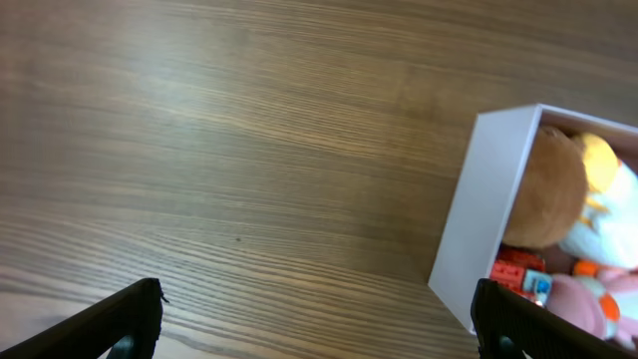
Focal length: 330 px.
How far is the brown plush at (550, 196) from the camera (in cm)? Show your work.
True span ≈ 9.7 cm
Opposite edges: (534, 247), (570, 138)
Span in pixels = √((570 - 534)² + (247 - 138)²) = 115 px
Depth = focal length × true span / span in pixels = 330 × 9.7 / 115 = 27.8 cm
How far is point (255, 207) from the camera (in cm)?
33.6
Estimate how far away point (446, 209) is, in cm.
34.4
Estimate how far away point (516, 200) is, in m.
0.270
